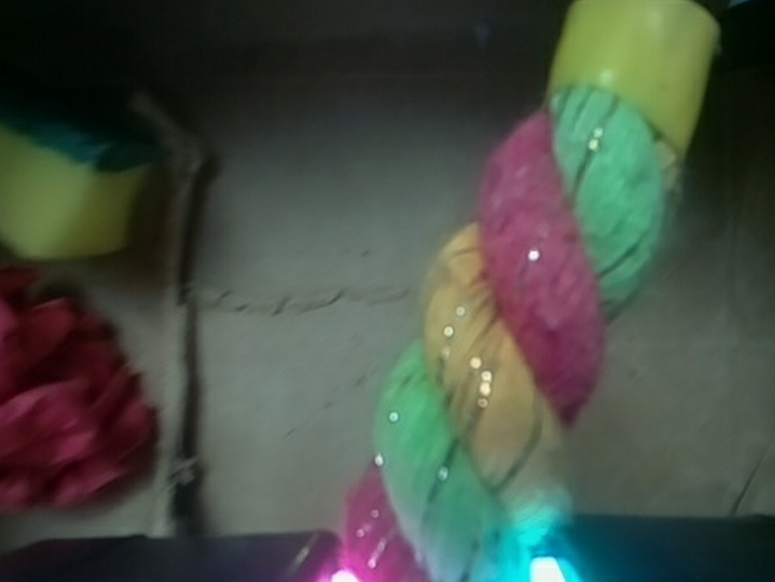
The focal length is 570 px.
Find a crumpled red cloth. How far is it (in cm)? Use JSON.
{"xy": [26, 390], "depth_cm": 12.9}
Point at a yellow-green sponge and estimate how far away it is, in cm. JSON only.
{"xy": [26, 181], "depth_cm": 11.5}
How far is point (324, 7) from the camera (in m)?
0.155
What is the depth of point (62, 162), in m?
0.114
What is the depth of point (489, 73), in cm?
15.8
